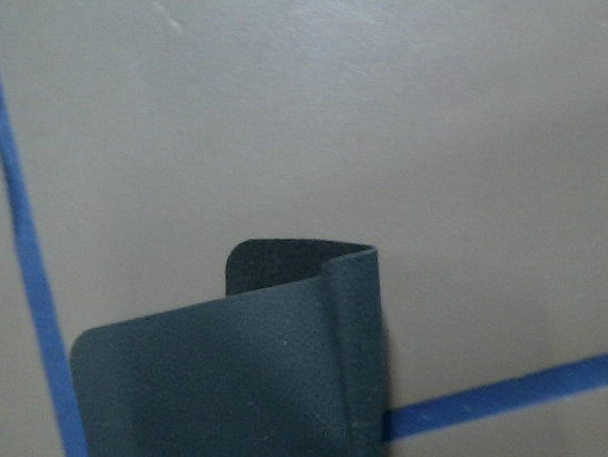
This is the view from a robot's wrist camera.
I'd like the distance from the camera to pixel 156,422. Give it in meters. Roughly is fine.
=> 0.14 m
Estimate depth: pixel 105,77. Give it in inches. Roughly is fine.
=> 8 in
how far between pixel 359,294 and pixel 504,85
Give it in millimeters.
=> 93 mm
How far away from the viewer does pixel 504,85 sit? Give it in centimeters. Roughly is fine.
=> 18 cm
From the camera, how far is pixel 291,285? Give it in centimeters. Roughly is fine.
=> 14 cm
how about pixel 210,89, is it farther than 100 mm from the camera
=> Yes
